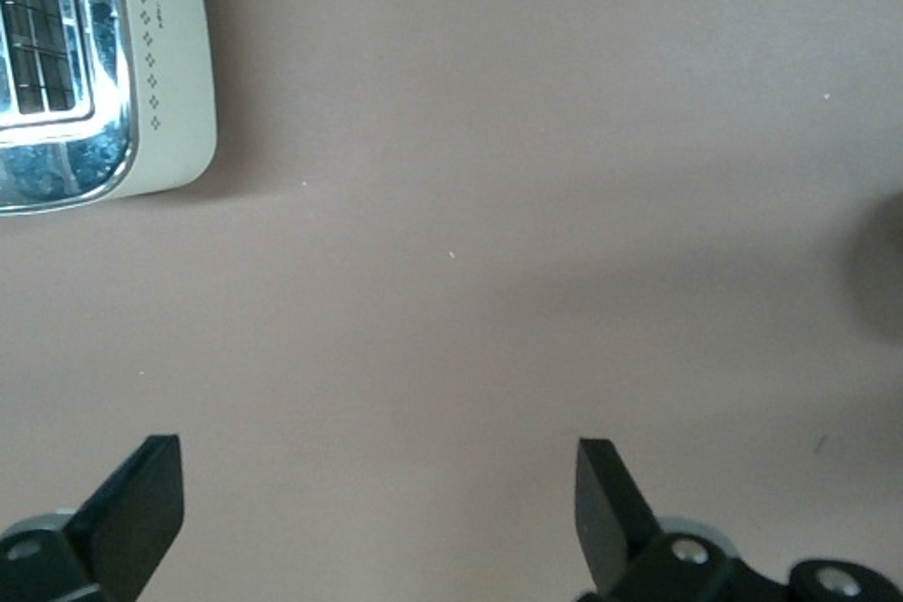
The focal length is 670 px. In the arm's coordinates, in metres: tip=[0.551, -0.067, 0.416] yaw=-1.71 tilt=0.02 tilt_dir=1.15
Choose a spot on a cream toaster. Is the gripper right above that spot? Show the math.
Cream toaster: pixel (26, 9)
Where the gripper would land: (421, 258)
Offset right in the image ≈ -0.239 m
Offset up in the image ≈ 0.180 m
Image right, in the arm's axes = (cos(yaw), sin(yaw)) = (cos(-1.71), sin(-1.71)) = (-0.139, -0.990)
Image up, in the arm's axes = (-sin(yaw), cos(yaw)) = (0.990, -0.139)
Move = offset right * image right + offset up * image up = -0.239 * (-0.139, -0.990) + 0.180 * (0.990, -0.139) = (0.211, 0.212) m
New position = tip + move = (0.551, -0.067) + (0.211, 0.212) = (0.762, 0.145) m
Length of the move = sqrt(0.211^2 + 0.212^2) = 0.299 m
Lined up (within 0.02 m)? 0.299 >= 0.02, so no
